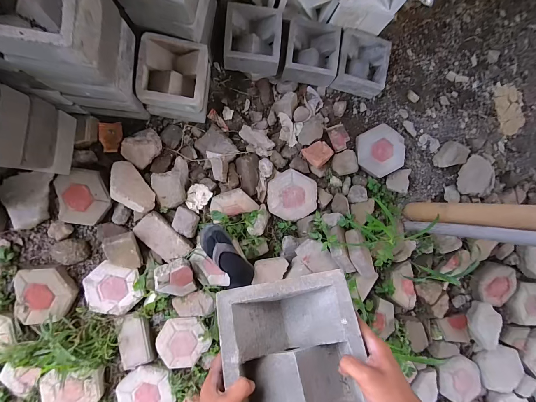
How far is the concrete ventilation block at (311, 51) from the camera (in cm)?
107.4
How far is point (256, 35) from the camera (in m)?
0.963
